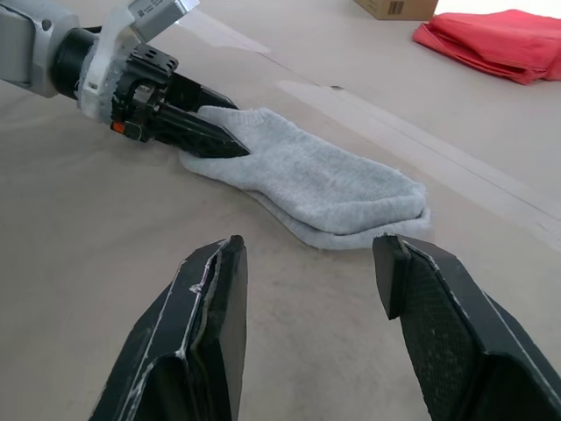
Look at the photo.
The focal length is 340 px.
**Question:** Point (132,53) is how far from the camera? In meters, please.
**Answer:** 0.224 meters

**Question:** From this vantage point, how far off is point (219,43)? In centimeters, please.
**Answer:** 42.0 centimeters

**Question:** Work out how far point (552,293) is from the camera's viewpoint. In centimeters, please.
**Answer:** 18.7 centimeters

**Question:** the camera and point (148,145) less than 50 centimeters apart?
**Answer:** yes

